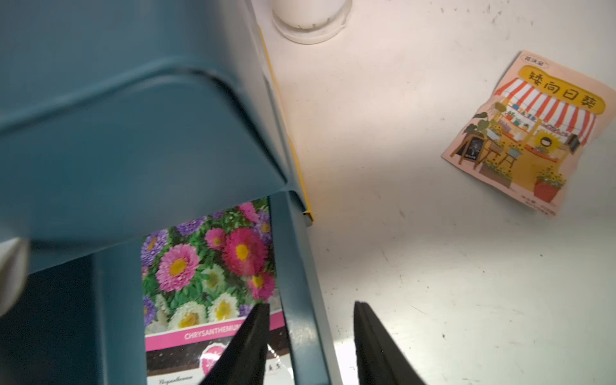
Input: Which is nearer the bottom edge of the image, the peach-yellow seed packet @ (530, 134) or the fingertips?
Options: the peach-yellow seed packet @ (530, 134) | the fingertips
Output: the fingertips
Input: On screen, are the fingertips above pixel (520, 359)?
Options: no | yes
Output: yes
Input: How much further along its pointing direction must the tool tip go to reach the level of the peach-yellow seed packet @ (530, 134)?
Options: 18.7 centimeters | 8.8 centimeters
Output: 18.7 centimeters
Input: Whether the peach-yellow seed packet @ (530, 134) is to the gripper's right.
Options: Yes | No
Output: Yes
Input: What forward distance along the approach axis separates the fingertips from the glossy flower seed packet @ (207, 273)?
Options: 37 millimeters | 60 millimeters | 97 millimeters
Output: 60 millimeters
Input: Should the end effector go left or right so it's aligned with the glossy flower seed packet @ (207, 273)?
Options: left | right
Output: left
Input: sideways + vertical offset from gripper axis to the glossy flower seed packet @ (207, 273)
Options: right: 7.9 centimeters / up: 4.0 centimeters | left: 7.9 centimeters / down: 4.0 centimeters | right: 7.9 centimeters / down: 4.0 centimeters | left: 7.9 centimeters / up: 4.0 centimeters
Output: left: 7.9 centimeters / down: 4.0 centimeters
